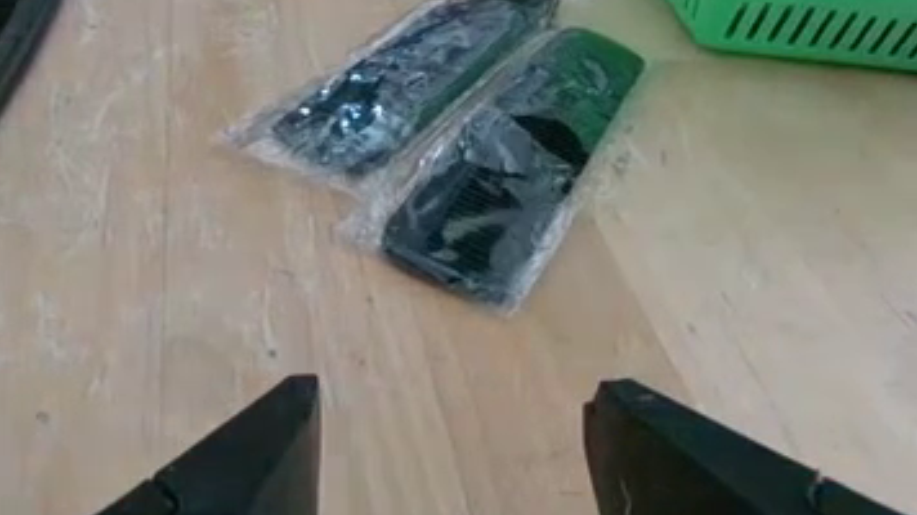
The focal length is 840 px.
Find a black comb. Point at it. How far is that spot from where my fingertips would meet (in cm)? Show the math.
Where the fingertips would meet: pixel (453, 407), depth ≈ 10.9 cm
Black comb: pixel (472, 225), depth ≈ 17.5 cm
Ahead = object depth - fingertip depth = 17.5 - 10.9 = 6.6 cm
Right of the fingertips ≈ 1.0 cm
Down from the fingertips ≈ -2.7 cm
Distance = √(ahead² + right² + down²) = √(6.6² + 1.0² + (-2.7)²) = 7.2 cm
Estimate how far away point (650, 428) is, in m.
0.09
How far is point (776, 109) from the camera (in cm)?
23.9
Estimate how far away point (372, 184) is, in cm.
18.4
